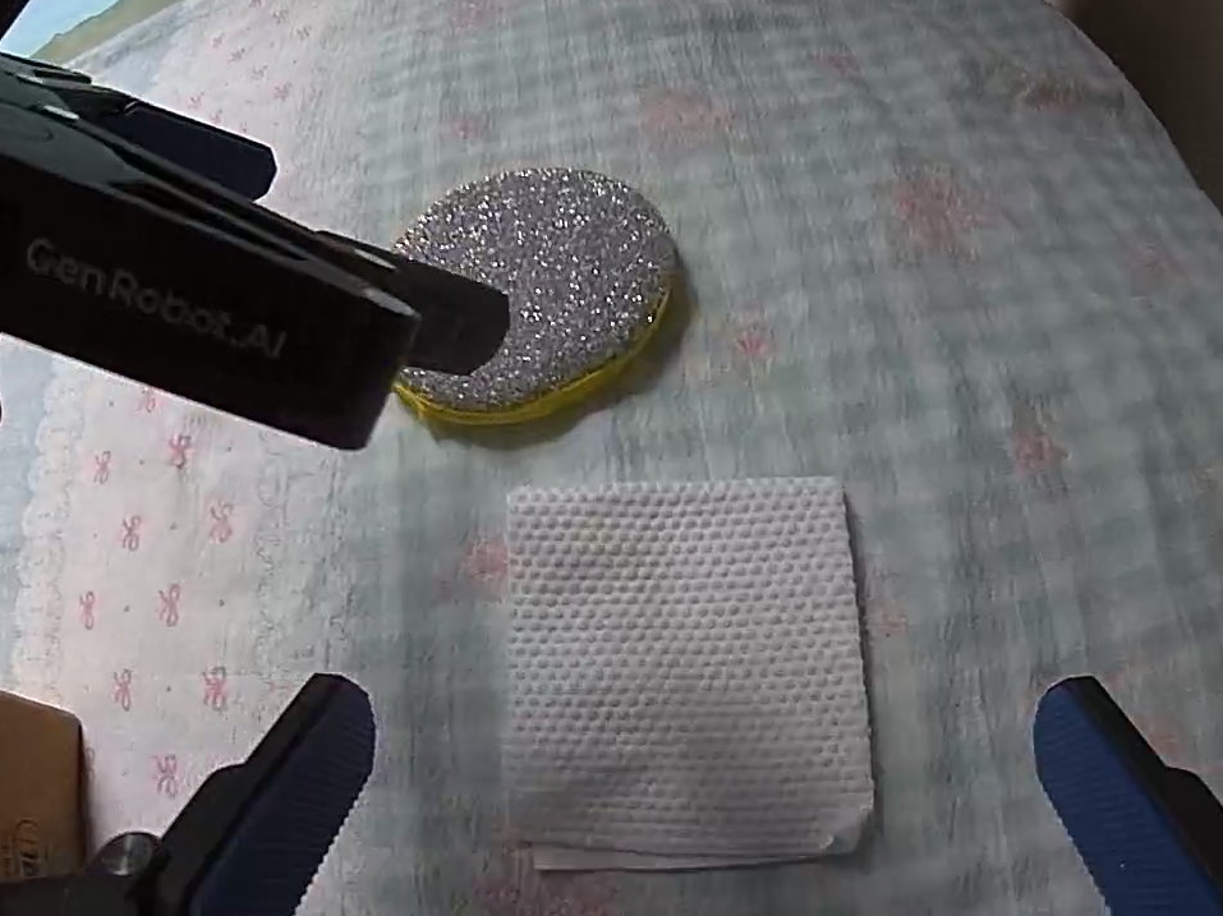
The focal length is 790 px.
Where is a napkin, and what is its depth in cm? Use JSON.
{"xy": [685, 676], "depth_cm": 20.8}
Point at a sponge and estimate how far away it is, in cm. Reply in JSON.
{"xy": [555, 266], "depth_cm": 25.4}
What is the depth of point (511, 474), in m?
0.24
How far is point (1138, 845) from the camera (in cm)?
7.8
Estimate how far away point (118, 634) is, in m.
0.23
